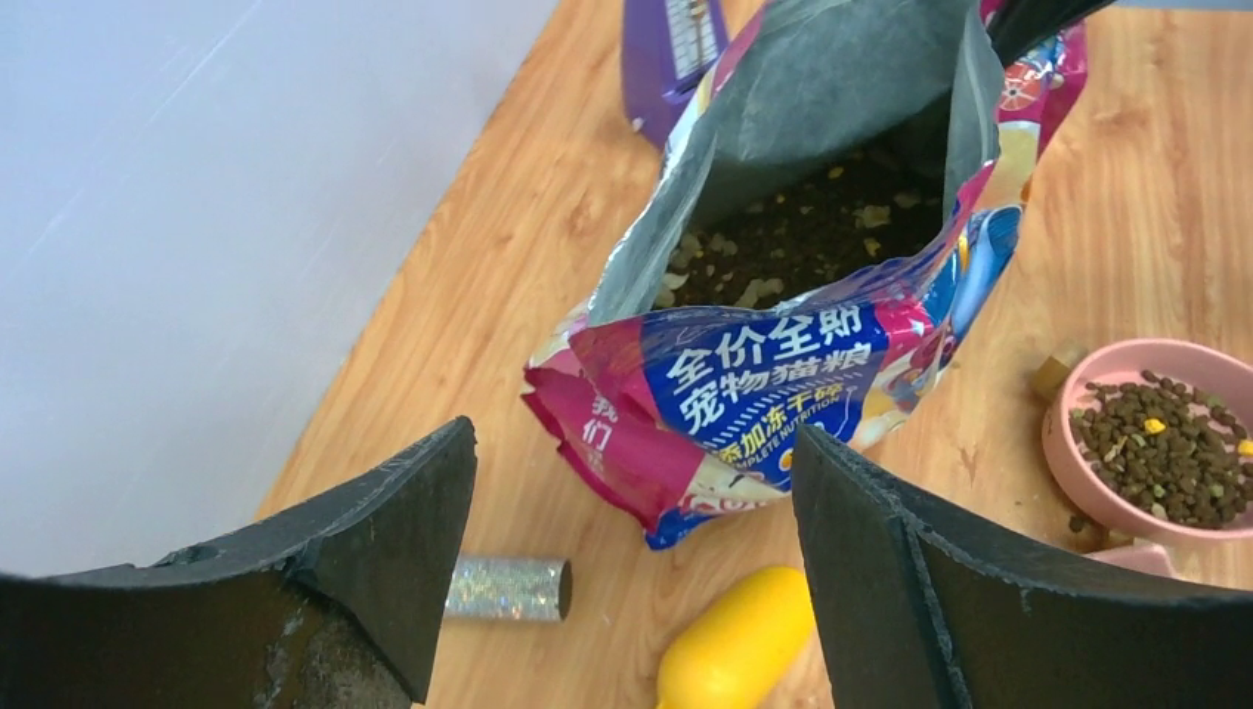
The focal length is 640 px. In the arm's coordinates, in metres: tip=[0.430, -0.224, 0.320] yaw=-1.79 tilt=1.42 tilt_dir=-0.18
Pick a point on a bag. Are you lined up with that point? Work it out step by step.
Bag: at (671, 395)
Spot straight below the gripper: (727, 618)
Error right in the picture ≈ -0.001 m
Error up in the picture ≈ 0.047 m
Picture right, in the arm's axes = (cos(yaw), sin(yaw)) = (cos(-1.79), sin(-1.79)) = (-0.217, -0.976)
Picture up, in the arm's axes = (-sin(yaw), cos(yaw)) = (0.976, -0.217)
Move = error right * picture right + error up * picture up = -0.001 * (-0.217, -0.976) + 0.047 * (0.976, -0.217) = (0.046, -0.009) m
New position = tip + move = (0.430, -0.224) + (0.046, -0.009) = (0.476, -0.233) m
Length of the move = sqrt(0.046^2 + (-0.009)^2) = 0.047 m
Lined up (within 0.02 m)? 0.047 >= 0.02, so no
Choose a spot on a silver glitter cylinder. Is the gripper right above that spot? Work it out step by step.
Silver glitter cylinder: at (507, 590)
Spot straight below the gripper: (727, 618)
Error right in the picture ≈ -0.137 m
Error up in the picture ≈ 0.018 m
Picture right, in the arm's axes = (cos(yaw), sin(yaw)) = (cos(-1.79), sin(-1.79)) = (-0.217, -0.976)
Picture up, in the arm's axes = (-sin(yaw), cos(yaw)) = (0.976, -0.217)
Move = error right * picture right + error up * picture up = -0.137 * (-0.217, -0.976) + 0.018 * (0.976, -0.217) = (0.047, 0.130) m
New position = tip + move = (0.430, -0.224) + (0.047, 0.130) = (0.477, -0.094) m
Length of the move = sqrt(0.047^2 + 0.130^2) = 0.138 m
Lined up (within 0.02 m)? 0.138 >= 0.02, so no
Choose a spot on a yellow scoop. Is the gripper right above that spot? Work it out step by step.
Yellow scoop: at (729, 658)
Spot straight below the gripper: (727, 618)
Error right in the picture ≈ 0.000 m
Error up in the picture ≈ -0.024 m
Picture right, in the arm's axes = (cos(yaw), sin(yaw)) = (cos(-1.79), sin(-1.79)) = (-0.217, -0.976)
Picture up, in the arm's axes = (-sin(yaw), cos(yaw)) = (0.976, -0.217)
Move = error right * picture right + error up * picture up = 0.000 * (-0.217, -0.976) + (-0.024) * (0.976, -0.217) = (-0.023, 0.005) m
New position = tip + move = (0.430, -0.224) + (-0.023, 0.005) = (0.407, -0.219) m
Length of the move = sqrt((-0.023)^2 + 0.005^2) = 0.024 m
Lined up (within 0.02 m)? 0.024 >= 0.02, so no
